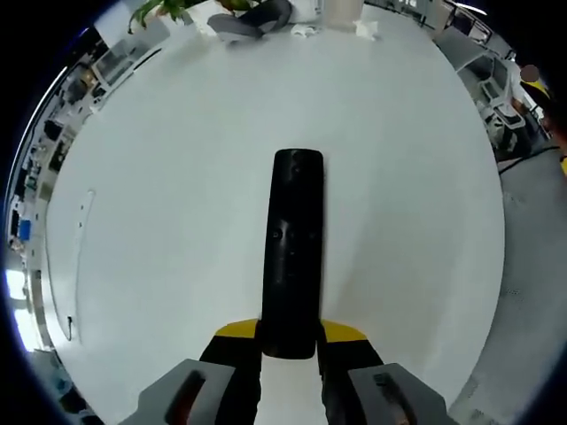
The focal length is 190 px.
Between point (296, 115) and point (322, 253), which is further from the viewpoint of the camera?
point (296, 115)

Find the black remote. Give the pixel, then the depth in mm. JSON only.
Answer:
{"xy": [292, 248], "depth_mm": 114}

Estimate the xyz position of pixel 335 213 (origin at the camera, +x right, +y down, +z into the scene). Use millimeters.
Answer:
(30, -10, 135)

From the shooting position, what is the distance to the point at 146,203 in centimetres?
14.7

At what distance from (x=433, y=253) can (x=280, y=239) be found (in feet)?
0.416

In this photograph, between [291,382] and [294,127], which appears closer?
[291,382]

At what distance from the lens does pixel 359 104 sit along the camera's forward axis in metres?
0.157

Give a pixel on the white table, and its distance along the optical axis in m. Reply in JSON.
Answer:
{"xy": [160, 203], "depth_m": 0.146}

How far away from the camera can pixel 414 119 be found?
152mm

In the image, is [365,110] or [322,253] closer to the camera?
[322,253]

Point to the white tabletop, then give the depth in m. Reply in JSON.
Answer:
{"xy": [160, 221], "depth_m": 0.142}

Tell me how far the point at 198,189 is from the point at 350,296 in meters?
0.149

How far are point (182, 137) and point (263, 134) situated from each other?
0.096m

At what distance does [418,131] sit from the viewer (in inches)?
5.87

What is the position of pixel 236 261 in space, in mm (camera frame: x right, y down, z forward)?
(-42, 25, 132)

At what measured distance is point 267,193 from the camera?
0.463ft

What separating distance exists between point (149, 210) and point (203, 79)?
20.4 centimetres

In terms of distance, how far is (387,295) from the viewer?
12.1 centimetres

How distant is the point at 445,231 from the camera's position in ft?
0.418

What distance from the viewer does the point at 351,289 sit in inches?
4.88
